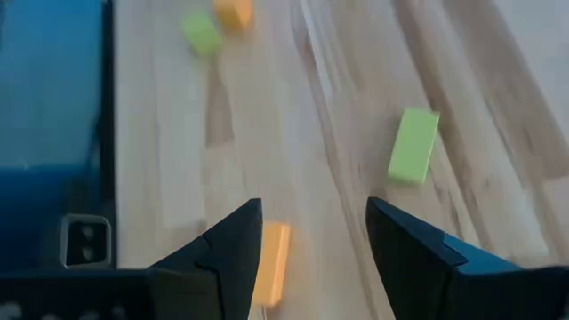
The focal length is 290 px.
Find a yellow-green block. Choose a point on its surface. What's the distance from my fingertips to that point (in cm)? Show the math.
Where the fingertips would meet: at (318, 210), depth ≈ 10.9 cm
Yellow-green block: at (413, 145), depth ≈ 23.9 cm
Forward = object depth − fingertip depth = 23.9 − 10.9 = 13.0 cm
Right of the fingertips ≈ 9.2 cm
Down from the fingertips ≈ -3.2 cm
Total distance = √(forward² + right² + down²) = √(13.0² + 9.2² + (-3.2)²) = 16.2 cm
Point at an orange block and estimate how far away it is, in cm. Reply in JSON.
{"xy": [270, 261], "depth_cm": 21.8}
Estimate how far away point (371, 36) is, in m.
0.287
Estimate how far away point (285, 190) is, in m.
0.261
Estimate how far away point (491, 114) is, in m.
0.245
